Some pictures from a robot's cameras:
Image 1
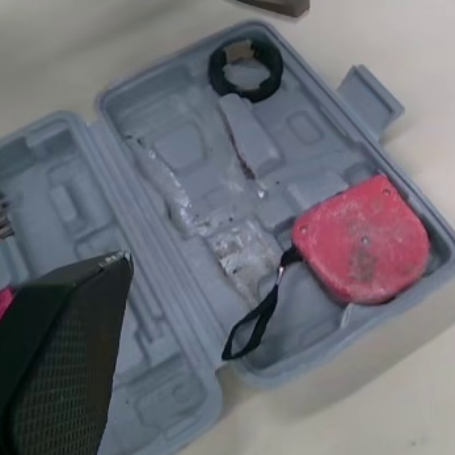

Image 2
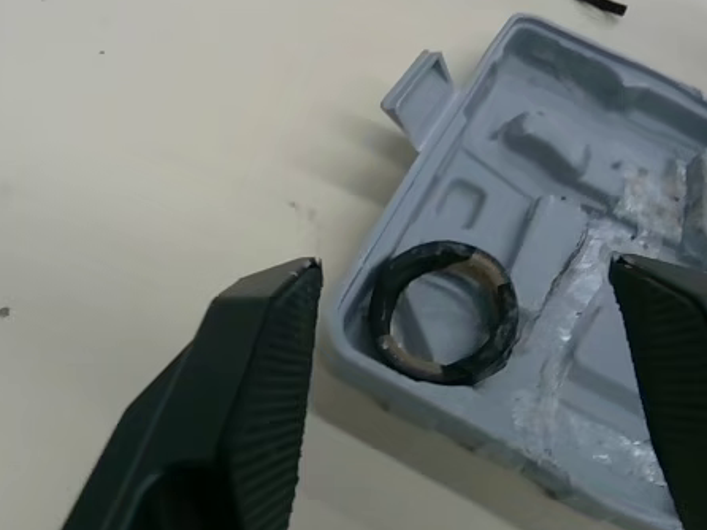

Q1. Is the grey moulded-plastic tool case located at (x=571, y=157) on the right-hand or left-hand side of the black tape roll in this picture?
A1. Right.

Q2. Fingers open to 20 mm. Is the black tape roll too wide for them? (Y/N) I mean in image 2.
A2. Y.

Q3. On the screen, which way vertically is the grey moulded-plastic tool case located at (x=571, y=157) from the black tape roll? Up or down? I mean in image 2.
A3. Up.

